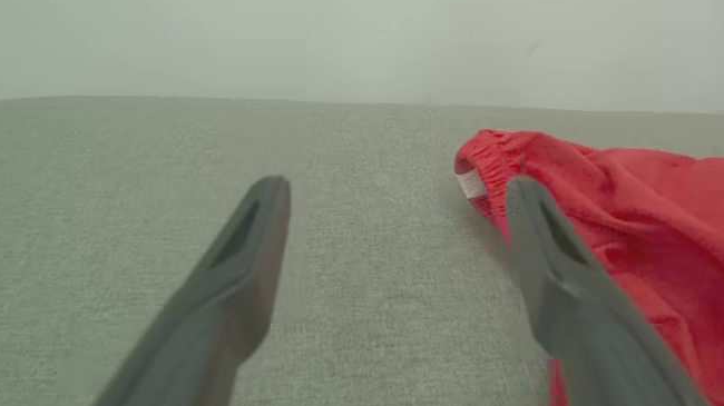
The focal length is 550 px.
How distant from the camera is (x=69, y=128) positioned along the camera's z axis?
400 millimetres

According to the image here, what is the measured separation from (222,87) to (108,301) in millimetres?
418

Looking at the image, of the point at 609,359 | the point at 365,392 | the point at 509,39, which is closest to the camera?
the point at 609,359

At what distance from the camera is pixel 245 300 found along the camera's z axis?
8.4 cm

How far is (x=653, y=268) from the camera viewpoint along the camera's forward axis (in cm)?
25.0

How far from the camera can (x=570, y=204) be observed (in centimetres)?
26.8

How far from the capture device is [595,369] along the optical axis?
70 millimetres

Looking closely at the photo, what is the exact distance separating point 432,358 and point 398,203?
11.1 centimetres

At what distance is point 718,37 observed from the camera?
2.120 ft

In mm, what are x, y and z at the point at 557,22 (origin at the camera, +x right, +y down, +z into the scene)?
(233, -215, 621)

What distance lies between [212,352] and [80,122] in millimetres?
393

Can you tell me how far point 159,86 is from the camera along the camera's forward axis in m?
0.62

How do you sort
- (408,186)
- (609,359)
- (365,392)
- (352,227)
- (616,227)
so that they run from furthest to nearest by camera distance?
1. (408,186)
2. (352,227)
3. (616,227)
4. (365,392)
5. (609,359)

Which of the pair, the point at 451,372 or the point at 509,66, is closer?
the point at 451,372

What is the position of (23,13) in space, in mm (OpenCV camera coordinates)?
(-362, -203, 568)

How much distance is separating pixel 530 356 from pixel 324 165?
18.1 cm

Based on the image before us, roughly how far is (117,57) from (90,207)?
1.156 feet

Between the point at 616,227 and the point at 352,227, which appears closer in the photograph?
the point at 616,227

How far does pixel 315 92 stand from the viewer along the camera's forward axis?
64.3 centimetres

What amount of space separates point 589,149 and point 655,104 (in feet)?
1.57

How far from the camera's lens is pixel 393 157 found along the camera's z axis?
1.211ft

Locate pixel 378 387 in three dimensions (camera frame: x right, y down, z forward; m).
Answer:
(0.007, 0.076, 0.224)

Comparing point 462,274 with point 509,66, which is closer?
point 462,274
